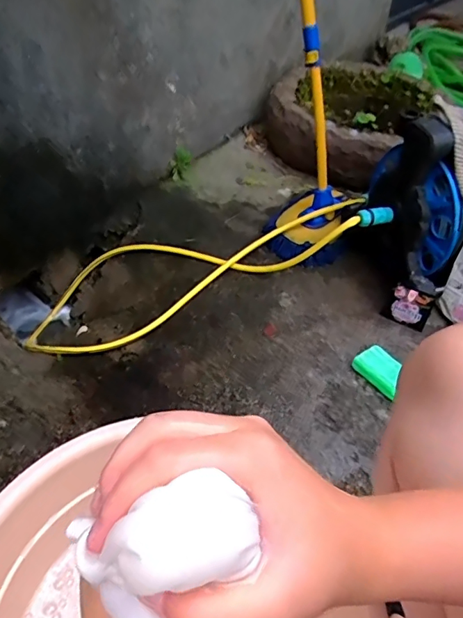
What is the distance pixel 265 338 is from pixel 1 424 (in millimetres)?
478

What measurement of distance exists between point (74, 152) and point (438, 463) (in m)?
0.901

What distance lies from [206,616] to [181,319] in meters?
0.804

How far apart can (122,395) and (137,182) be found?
1.800ft

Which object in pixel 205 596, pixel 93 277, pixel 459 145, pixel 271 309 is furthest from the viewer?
pixel 93 277

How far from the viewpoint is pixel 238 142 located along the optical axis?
1364mm

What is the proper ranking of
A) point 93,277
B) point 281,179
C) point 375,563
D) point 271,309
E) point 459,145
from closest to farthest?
point 375,563
point 459,145
point 271,309
point 93,277
point 281,179

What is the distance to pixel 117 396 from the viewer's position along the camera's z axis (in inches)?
33.52

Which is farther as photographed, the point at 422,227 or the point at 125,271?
the point at 125,271

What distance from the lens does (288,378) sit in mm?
857

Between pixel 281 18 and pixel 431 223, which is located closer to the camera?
pixel 431 223

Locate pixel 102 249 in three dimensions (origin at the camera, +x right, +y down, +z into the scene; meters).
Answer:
(-0.298, -0.137, 1.110)

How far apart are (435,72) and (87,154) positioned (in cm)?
141.6

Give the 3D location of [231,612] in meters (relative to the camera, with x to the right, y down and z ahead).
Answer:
(0.000, 0.109, 0.174)

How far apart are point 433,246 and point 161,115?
67.5 centimetres

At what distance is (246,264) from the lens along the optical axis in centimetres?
104.6

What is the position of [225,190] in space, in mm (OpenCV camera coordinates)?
(-15, -303, 1230)

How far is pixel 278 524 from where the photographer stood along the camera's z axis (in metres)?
0.191

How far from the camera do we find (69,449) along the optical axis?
0.595 m

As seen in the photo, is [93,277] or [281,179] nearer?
[93,277]

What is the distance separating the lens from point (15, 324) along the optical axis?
3.603 ft

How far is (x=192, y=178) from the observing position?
1.232 metres

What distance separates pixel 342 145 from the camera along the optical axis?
1.174 meters
